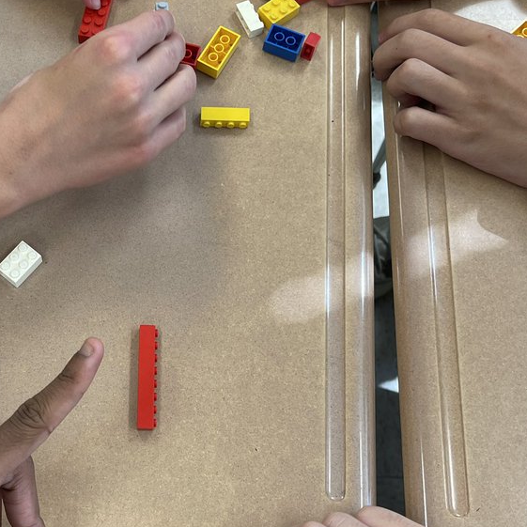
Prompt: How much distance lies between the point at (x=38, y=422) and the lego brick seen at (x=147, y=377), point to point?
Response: 4.3 inches

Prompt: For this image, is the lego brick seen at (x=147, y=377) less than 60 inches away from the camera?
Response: Yep

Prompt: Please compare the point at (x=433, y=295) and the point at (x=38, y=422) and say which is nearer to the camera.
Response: The point at (x=38, y=422)

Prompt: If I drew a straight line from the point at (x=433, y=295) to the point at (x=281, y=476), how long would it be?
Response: 5.9 inches

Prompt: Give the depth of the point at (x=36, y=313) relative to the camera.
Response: 27.6 inches

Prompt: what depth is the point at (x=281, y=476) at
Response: 26.3 inches

